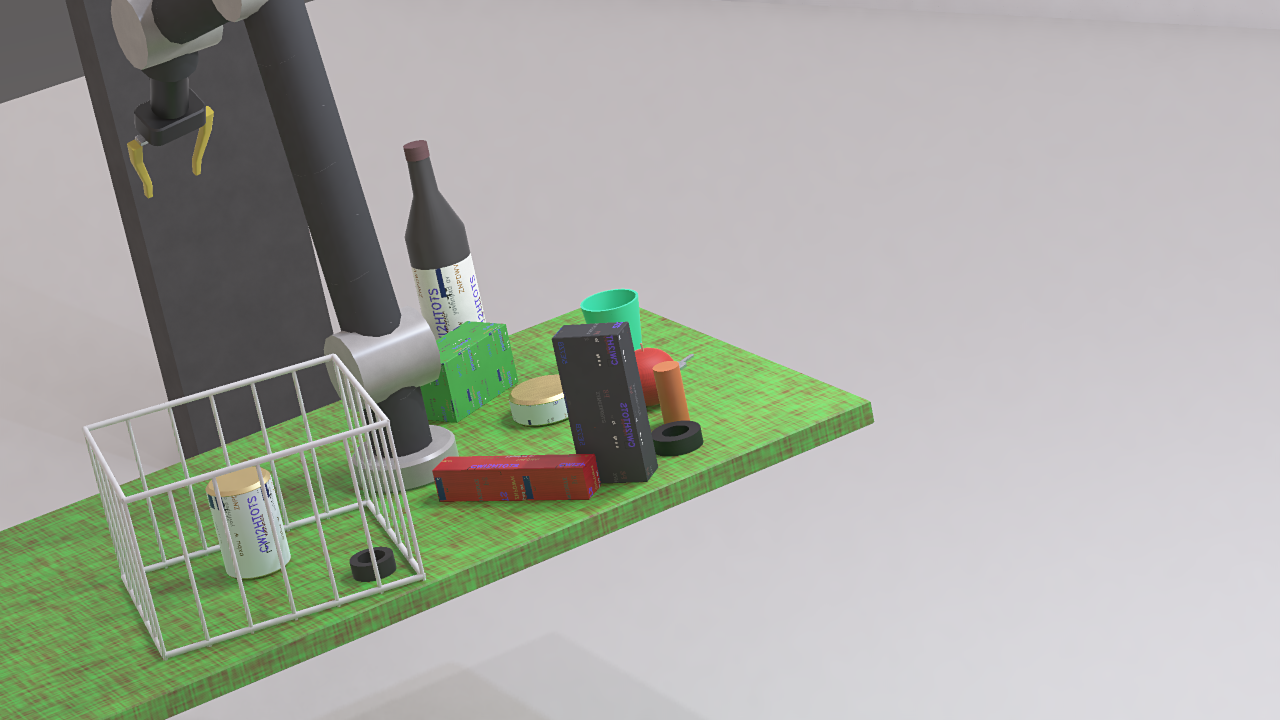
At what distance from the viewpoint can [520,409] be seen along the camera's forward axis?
422.4 centimetres

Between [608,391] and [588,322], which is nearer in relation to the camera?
[608,391]

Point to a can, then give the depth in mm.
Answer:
(538, 402), 4211 mm

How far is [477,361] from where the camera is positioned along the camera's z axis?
4313 mm

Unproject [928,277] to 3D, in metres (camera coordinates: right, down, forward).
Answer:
(0.510, -0.146, 6.265)

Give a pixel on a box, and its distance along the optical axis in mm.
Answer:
(470,371), 4304 mm

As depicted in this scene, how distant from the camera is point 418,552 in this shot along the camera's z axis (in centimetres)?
385.6

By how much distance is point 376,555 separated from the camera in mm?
3926

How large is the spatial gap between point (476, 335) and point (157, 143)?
1.526 ft

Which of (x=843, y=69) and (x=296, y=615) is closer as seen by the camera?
(x=296, y=615)

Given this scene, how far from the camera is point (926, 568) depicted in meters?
5.14

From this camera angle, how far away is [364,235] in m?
4.07

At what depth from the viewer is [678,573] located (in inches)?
208.36

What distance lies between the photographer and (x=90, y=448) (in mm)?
3971

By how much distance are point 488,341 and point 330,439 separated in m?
0.57

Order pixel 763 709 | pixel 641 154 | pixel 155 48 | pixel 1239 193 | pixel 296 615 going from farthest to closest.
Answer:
pixel 641 154
pixel 1239 193
pixel 763 709
pixel 155 48
pixel 296 615

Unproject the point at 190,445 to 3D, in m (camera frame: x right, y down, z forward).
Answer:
(-0.761, 0.145, 6.002)

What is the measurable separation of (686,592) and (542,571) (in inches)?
10.89

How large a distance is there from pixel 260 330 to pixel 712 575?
43.50 inches
